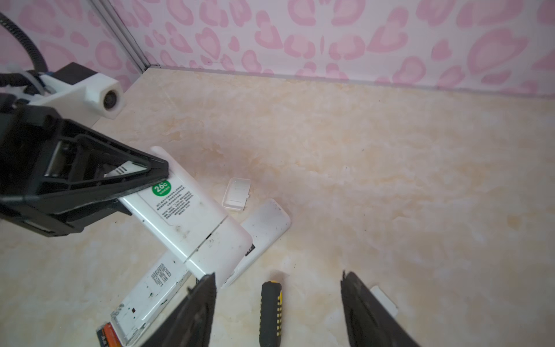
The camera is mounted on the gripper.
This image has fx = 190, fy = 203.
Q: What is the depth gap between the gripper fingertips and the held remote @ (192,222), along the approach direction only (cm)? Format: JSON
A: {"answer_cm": 7.3}
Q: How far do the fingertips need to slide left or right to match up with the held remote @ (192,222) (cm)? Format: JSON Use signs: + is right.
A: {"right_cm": -7.1}
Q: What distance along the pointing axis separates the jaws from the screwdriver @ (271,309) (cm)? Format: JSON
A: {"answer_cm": 7.7}
